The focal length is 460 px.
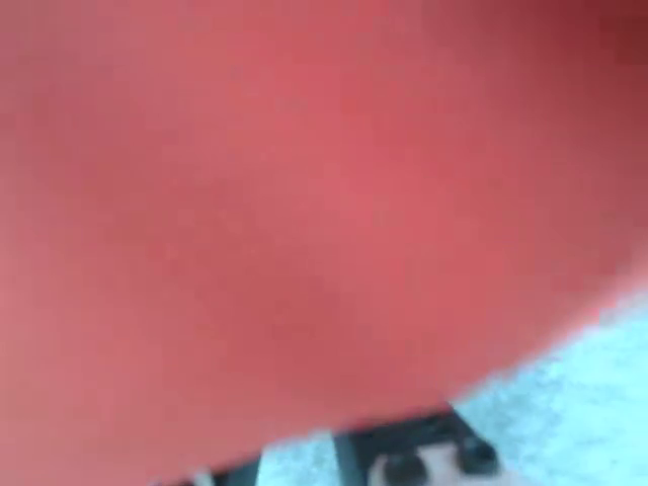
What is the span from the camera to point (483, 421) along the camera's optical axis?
0.134 m

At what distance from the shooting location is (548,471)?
0.140 meters

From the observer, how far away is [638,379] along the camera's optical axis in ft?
0.422

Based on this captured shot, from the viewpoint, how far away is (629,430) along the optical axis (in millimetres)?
135

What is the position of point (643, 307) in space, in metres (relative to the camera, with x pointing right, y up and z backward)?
(0.085, -0.017, -0.121)

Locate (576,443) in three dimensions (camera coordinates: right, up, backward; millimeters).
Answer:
(76, -60, -137)

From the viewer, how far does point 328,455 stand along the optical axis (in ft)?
0.457

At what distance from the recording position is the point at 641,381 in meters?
0.129

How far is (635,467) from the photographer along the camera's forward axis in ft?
0.458

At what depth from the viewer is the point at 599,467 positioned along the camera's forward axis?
0.459 feet

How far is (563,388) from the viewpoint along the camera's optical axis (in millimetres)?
130
